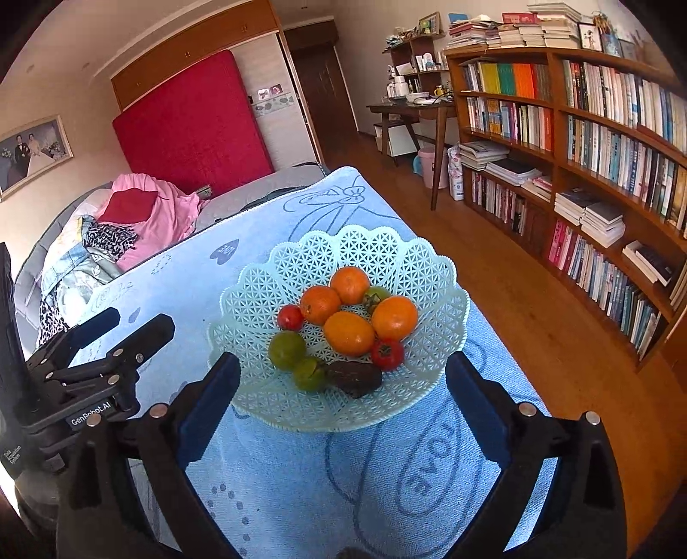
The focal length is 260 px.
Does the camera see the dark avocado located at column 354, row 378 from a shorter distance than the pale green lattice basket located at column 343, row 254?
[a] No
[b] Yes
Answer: b
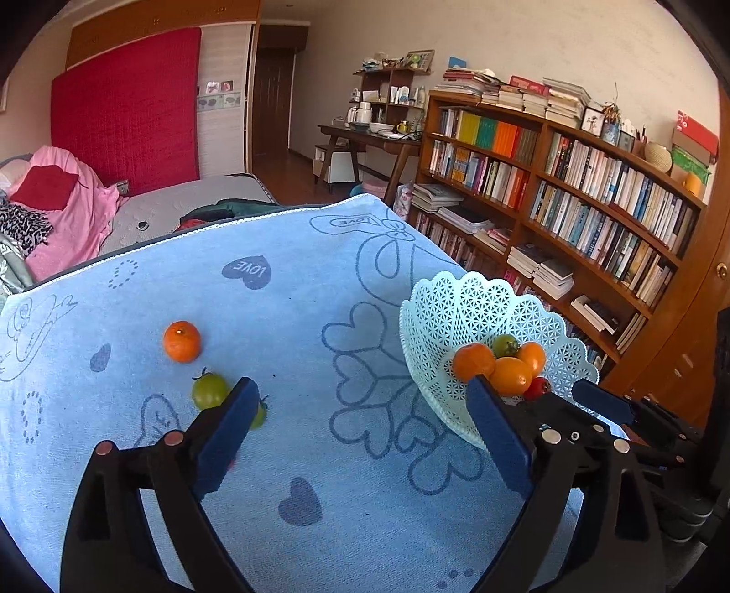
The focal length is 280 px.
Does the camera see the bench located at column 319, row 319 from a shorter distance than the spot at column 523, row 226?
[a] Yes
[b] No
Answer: a
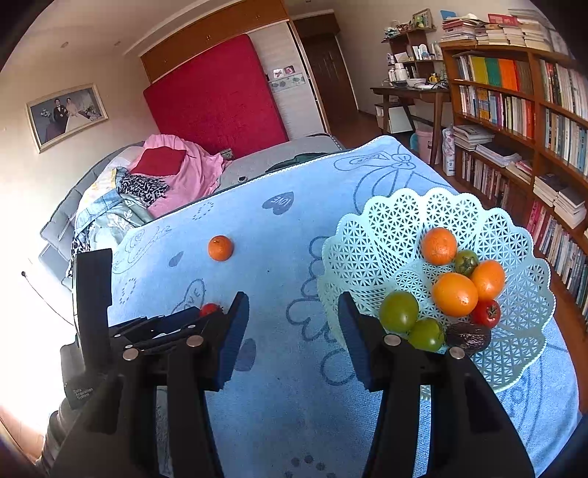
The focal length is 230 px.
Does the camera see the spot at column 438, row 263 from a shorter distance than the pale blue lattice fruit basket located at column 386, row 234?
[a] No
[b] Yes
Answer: b
